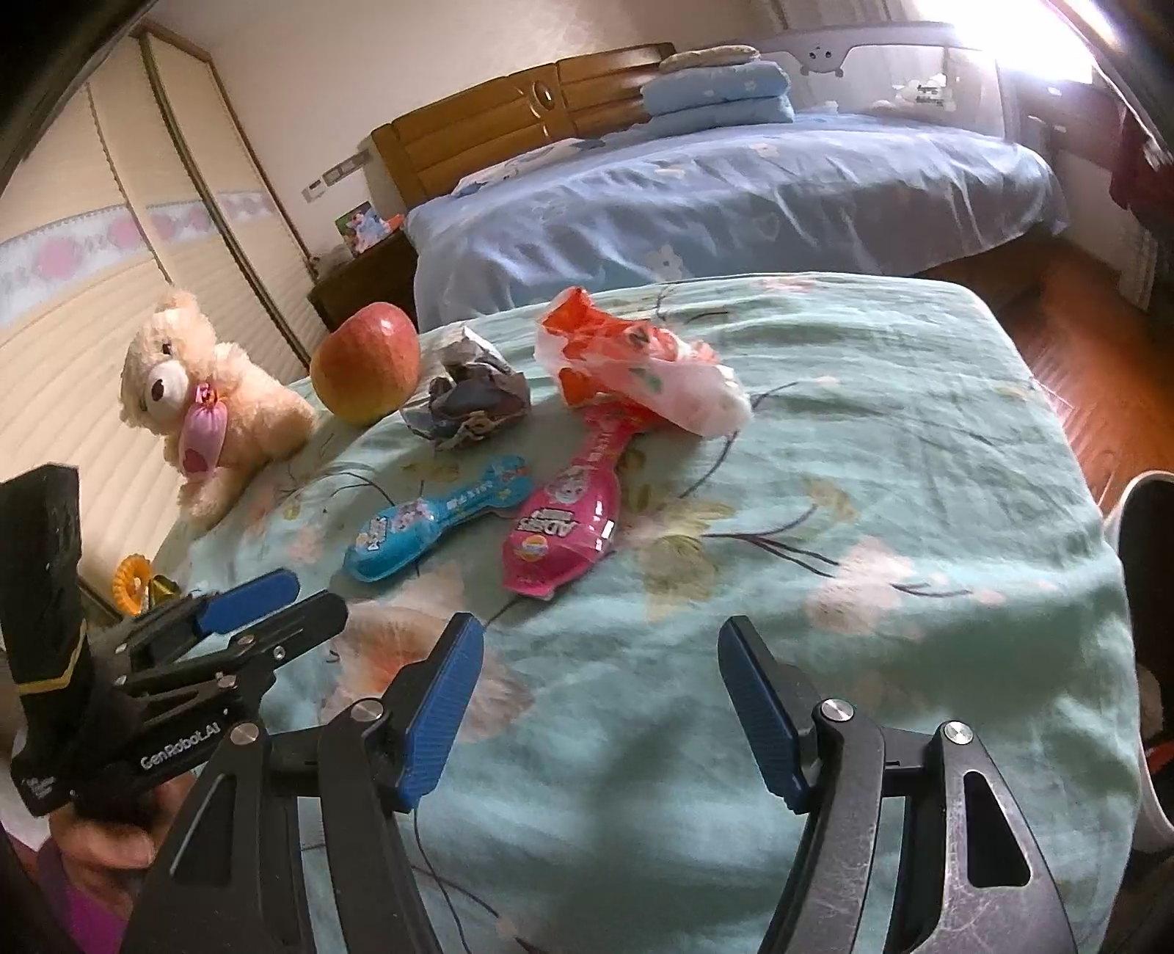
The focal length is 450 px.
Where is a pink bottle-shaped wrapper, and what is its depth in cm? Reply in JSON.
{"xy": [564, 531], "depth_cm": 16.1}
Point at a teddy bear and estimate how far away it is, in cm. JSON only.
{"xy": [221, 419], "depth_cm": 29.4}
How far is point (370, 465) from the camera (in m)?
0.271
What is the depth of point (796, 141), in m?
0.434
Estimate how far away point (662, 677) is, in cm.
12.9
